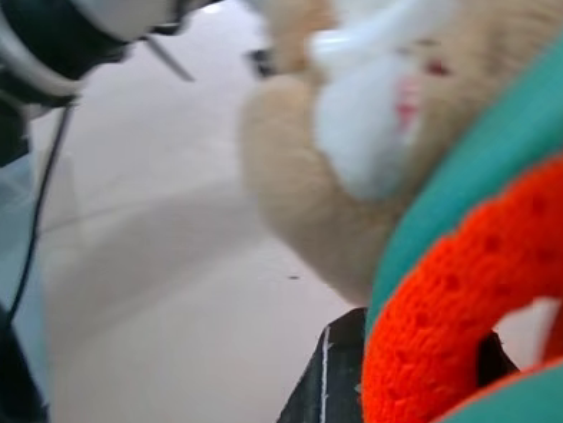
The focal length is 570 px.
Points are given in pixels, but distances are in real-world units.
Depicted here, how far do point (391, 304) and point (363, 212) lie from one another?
26 millimetres

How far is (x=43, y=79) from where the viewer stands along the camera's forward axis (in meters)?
0.315

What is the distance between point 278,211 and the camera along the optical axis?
0.090 metres

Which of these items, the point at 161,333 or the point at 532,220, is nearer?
the point at 532,220

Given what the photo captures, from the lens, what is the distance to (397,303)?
58 millimetres

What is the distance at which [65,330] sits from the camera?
34.4cm

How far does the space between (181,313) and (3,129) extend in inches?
5.37

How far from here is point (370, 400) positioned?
6.0 cm

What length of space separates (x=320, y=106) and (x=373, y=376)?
4.5 centimetres

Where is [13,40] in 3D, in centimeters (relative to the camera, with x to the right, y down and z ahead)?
(-13.3, -8.5, 30.6)

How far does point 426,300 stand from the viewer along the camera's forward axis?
0.182 ft

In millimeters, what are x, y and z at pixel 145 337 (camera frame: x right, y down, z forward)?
(-76, 71, 323)

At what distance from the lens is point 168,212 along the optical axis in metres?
0.406

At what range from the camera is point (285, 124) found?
8.9 centimetres

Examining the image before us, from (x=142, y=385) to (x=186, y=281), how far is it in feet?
0.232

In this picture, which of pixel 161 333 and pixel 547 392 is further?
pixel 161 333

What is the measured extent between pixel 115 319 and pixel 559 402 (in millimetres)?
324

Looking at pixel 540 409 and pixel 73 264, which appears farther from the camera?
pixel 73 264

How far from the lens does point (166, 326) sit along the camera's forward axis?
325mm

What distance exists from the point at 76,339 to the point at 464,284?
0.320 meters

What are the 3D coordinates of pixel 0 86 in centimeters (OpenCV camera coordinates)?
(-14.5, -6.4, 31.6)
